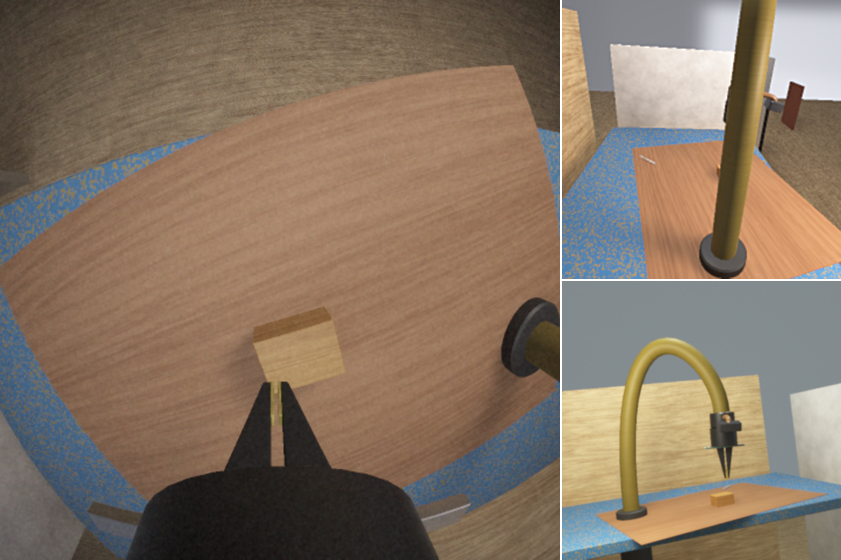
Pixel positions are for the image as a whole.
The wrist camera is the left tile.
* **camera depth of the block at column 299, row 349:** 20.0 cm
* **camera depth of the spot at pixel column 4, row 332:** 21.7 cm
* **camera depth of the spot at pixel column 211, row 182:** 20.1 cm
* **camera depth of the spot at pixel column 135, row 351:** 22.7 cm
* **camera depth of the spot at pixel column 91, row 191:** 19.6 cm
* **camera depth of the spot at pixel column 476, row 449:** 28.9 cm
